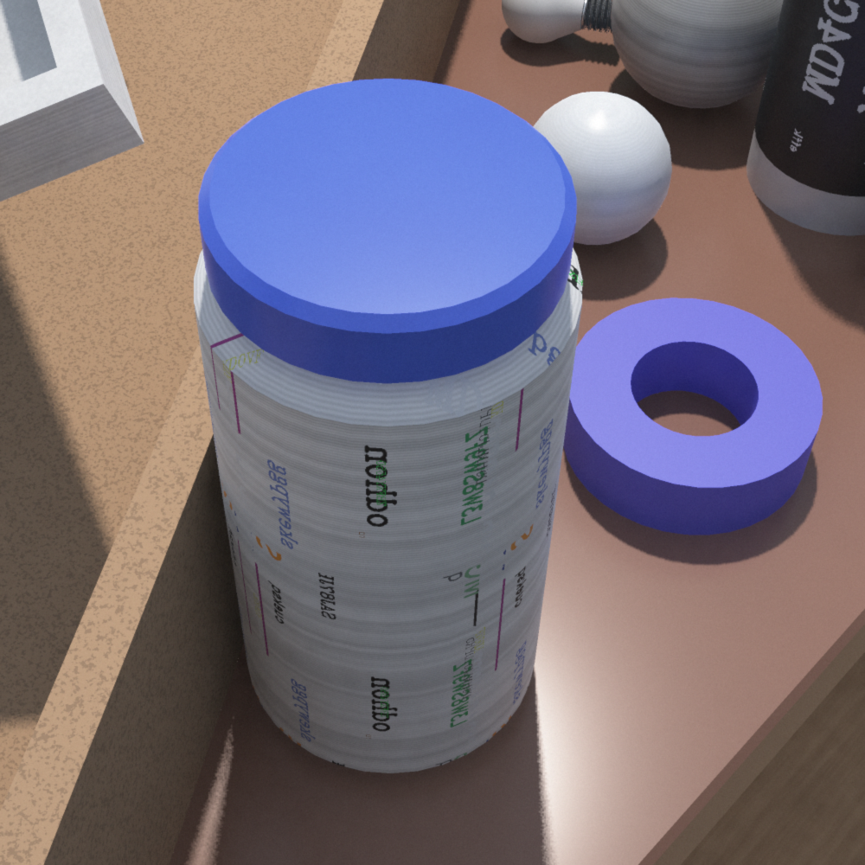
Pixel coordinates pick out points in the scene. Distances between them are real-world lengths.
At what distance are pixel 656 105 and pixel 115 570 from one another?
278mm

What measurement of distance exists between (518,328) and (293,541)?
60mm

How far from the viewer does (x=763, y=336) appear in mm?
386

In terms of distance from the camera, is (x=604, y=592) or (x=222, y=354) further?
(x=604, y=592)

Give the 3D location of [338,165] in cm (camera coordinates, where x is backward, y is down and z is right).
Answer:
(-24.0, -4.3, -1.5)

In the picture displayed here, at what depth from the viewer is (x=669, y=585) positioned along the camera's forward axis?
1.176ft

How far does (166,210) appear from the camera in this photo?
17.21 inches

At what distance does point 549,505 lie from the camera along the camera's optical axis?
0.280 meters

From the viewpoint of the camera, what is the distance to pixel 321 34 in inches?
19.46

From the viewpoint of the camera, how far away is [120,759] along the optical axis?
264 mm

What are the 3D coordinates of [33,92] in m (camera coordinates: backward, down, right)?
(-0.278, -0.063, -0.074)

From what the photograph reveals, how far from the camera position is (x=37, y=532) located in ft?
1.187

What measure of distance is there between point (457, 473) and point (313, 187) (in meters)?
0.051

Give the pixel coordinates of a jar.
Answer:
(388,408)

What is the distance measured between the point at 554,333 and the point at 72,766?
105 mm

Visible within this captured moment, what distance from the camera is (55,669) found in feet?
1.107

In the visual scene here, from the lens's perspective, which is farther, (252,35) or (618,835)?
(252,35)

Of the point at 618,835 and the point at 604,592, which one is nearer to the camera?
the point at 618,835
